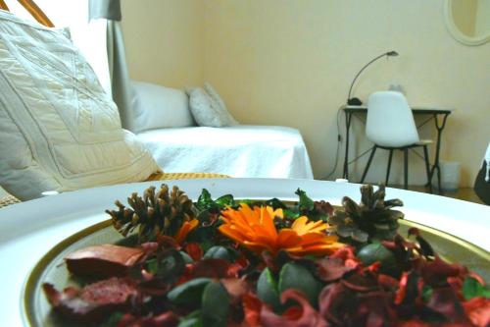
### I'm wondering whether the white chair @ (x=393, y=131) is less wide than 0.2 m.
No

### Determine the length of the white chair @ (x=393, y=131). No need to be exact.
1.0 m

